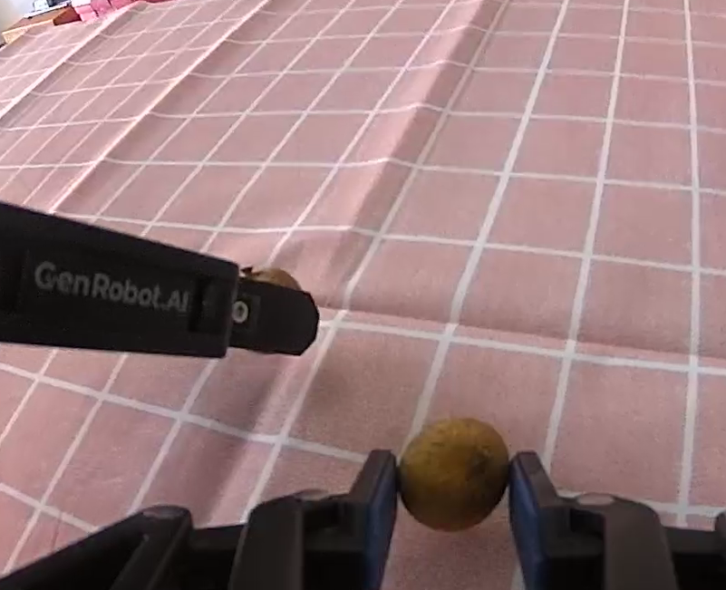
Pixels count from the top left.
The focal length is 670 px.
### Distance of point (35, 508) from the lens? Tell me briefly.
Roughly 20.3 centimetres from the viewpoint.

### What's the depth of point (117, 488) in this frame? Tell me briefly.
The depth is 20.2 centimetres.

### Is point (700, 360) at less than 8 centimetres from the camera? Write 1 for yes and 0 for no.
0

